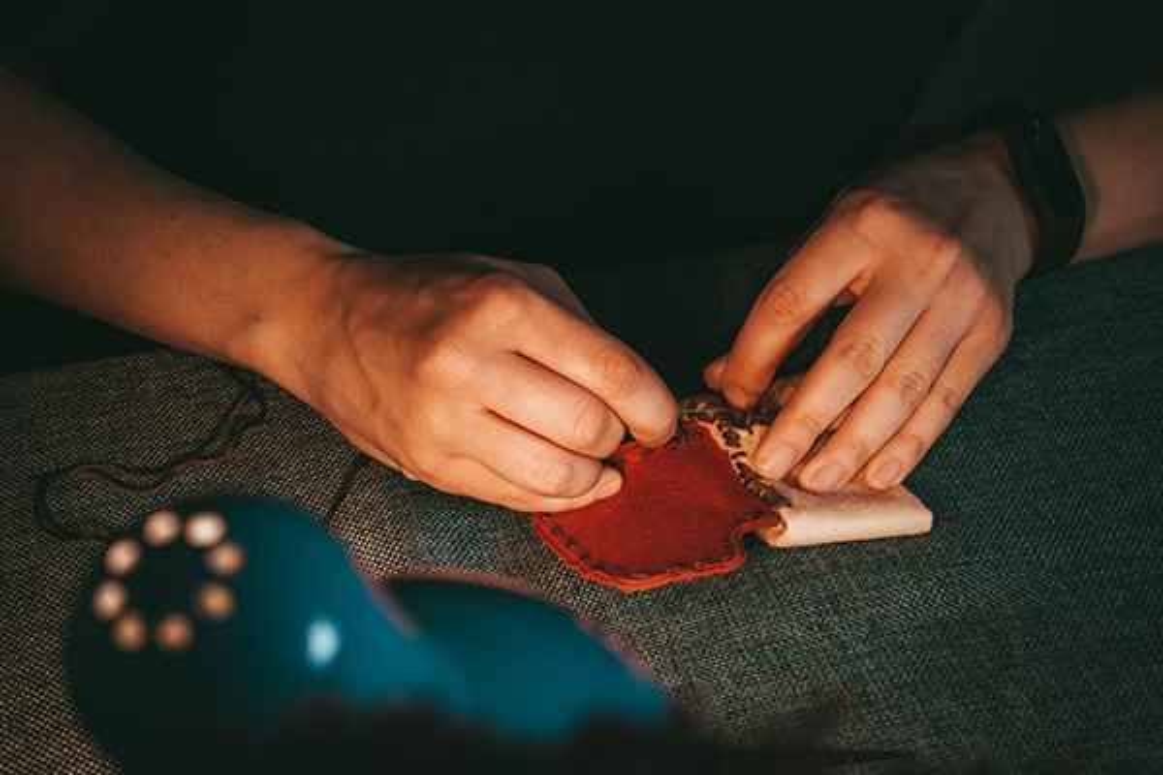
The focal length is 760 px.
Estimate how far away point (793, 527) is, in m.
0.261
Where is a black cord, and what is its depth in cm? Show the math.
Pixel: (159, 473)
Endpoints: (39, 526), (264, 403)
Size in the image = sqrt((264 - 39)^2 + (526 - 403)^2) = 256 px
Real size ≈ 9.8 cm
Depth = focal length * real size / size in the image = 760 * 9.8 / 256 = 29.1 cm
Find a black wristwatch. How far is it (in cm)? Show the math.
Pixel: (1039, 179)
Endpoints: (1006, 103), (1072, 256)
Size in the image = sqrt((1072 - 1006)^2 + (256 - 103)^2) = 167 px
Real size ≈ 7.1 cm
Depth = focal length * real size / size in the image = 760 * 7.1 / 167 = 32.3 cm
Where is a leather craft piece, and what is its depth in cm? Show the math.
Pixel: (716, 504)
Endpoints: (537, 527), (910, 493)
Size in the image = sqrt((910 - 537)^2 + (527 - 493)^2) = 375 px
Real size ≈ 13.4 cm
Depth = focal length * real size / size in the image = 760 * 13.4 / 375 = 27.2 cm
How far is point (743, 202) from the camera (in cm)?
44.3
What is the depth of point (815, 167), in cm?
44.0
